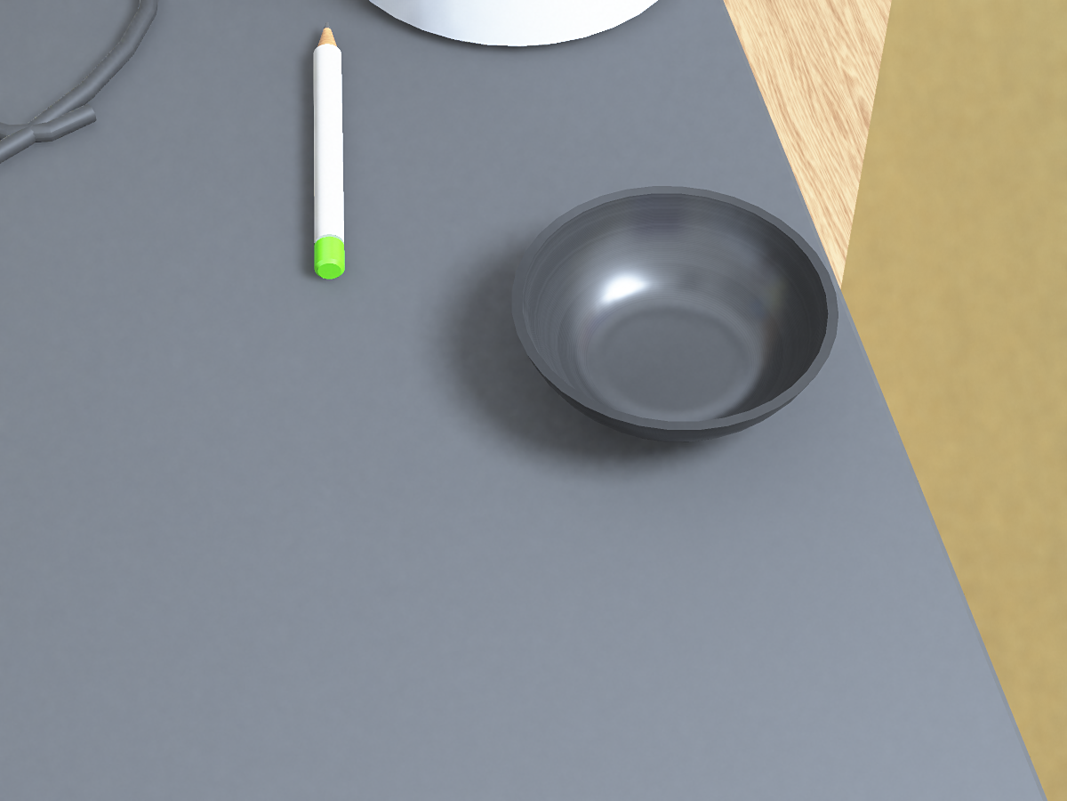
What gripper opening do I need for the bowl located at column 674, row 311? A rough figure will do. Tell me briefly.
The bowl located at column 674, row 311: about 9 cm.
